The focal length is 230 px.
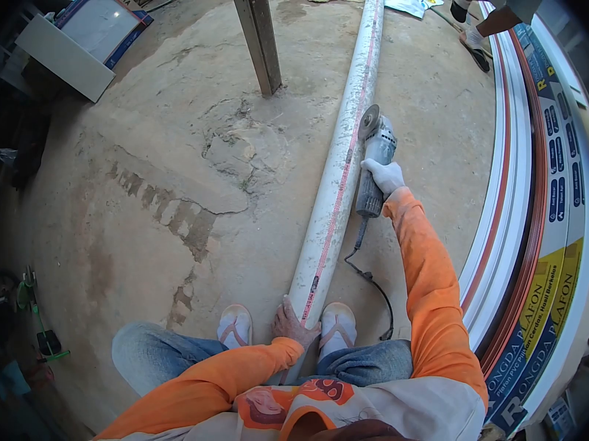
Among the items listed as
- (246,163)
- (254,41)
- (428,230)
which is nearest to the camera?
(428,230)

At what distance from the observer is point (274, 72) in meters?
0.558

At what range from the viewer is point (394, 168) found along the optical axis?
1.396 ft

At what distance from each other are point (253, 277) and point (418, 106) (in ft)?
2.523

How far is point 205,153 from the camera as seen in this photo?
63.4 cm

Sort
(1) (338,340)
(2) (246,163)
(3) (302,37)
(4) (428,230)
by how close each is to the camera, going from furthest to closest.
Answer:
(3) (302,37) → (2) (246,163) → (1) (338,340) → (4) (428,230)

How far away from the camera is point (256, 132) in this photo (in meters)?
0.624

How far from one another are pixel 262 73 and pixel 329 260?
52.9 cm

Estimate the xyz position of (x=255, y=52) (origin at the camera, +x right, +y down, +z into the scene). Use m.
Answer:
(-0.098, -0.424, 0.448)

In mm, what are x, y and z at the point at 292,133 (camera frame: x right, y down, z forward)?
(-6, -259, 636)

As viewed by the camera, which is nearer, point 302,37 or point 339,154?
point 339,154

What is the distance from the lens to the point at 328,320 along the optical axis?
544 mm

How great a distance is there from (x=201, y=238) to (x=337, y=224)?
0.393 meters

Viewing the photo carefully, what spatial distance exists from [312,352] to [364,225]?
0.386m

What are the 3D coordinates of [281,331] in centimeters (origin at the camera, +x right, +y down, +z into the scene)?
(-2.8, 24.8, 46.5)

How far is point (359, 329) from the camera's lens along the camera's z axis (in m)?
0.550

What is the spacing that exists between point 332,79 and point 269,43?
0.921 feet

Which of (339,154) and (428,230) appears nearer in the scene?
(428,230)

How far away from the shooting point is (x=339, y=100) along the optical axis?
64.4 cm

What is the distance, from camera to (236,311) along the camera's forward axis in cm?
57.2

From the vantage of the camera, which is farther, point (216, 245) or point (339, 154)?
point (216, 245)

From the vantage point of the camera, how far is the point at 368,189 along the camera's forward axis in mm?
443

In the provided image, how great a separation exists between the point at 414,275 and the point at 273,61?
62.4 cm
